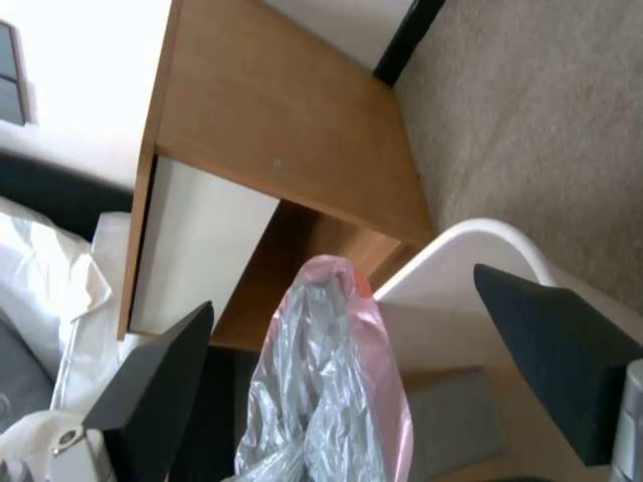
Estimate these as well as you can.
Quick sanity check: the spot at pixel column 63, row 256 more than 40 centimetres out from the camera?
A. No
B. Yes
B
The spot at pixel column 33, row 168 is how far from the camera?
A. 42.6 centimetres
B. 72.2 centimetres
B
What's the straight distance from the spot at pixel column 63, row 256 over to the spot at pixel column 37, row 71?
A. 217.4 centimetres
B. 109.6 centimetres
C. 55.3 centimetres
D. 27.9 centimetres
D
